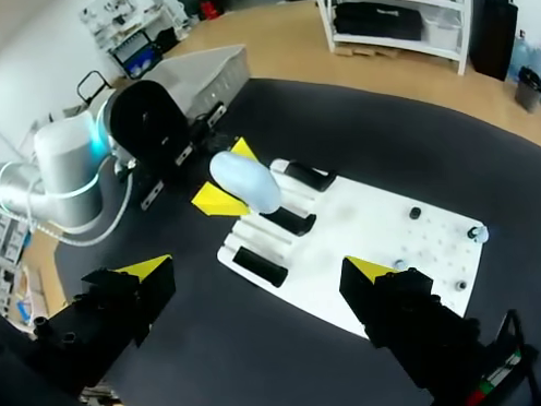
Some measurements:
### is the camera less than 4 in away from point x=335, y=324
no

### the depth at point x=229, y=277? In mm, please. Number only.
271

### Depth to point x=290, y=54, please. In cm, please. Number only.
178

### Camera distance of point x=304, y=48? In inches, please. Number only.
69

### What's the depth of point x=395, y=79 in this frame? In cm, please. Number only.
127

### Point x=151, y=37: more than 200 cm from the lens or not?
yes

